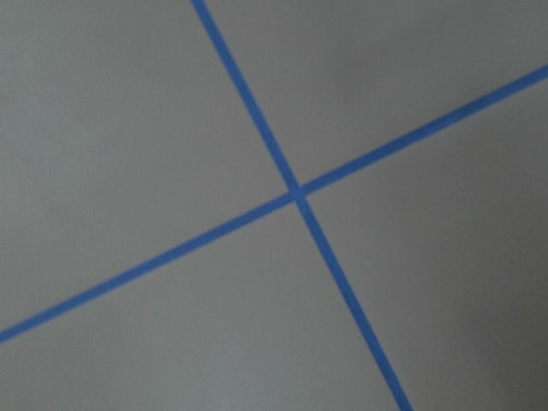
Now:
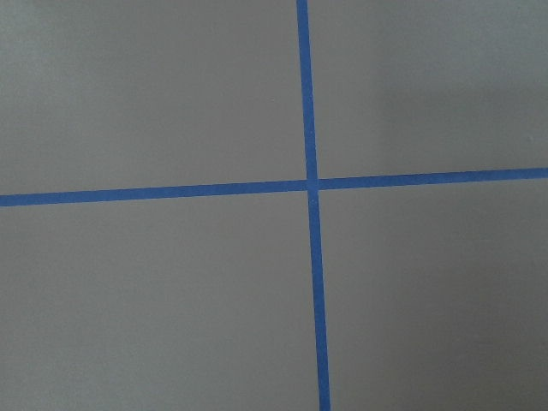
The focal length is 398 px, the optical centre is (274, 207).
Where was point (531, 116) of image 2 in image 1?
[503, 16]
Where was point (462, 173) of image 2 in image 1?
[450, 113]
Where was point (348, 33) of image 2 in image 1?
[268, 23]
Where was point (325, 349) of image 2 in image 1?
[379, 349]
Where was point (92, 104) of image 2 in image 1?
[61, 206]
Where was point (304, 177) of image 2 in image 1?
[286, 190]
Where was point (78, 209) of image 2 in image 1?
[93, 307]
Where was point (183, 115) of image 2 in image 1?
[145, 180]
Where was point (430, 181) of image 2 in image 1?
[418, 137]
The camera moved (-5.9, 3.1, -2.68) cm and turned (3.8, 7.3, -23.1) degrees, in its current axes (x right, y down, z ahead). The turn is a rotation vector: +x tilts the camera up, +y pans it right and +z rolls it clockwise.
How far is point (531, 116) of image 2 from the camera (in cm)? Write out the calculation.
Match in image 1: (503, 16)
Lens distortion: small
With the camera's turn undone = (503, 16) rotated by (-3.8, -7.3, 23.1) degrees = (482, 144)
Shift in x = 482 − 531 = -49 px
Pixels from centre = 482 − 274 = 208 px
Depth = (focal length × move right − pixels from centre × move ahead) ÷ shift = (398 × (-5.9) − 208 × (-2.68)) ÷ (-49) = (-2348.2 − (-557.44)) ÷ (-49) = -1790.76 ÷ (-49) = 36.5 cm
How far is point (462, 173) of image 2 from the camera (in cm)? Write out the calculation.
Match in image 1: (450, 113)
Lens distortion: small
With the camera's turn undone = (450, 113) rotated by (-3.8, -7.3, 23.1) degrees = (408, 206)
Shift in x = 408 − 462 = -54 px
Pixels from centre = 408 − 274 = 134 px
Depth = (focal length × move right − pixels from centre × move ahead) ÷ shift = (398 × (-5.9) − 134 × (-2.68)) ÷ (-54) = (-2348.2 − (-359.12)) ÷ (-54) = -1989.08 ÷ (-54) = 36.8 cm
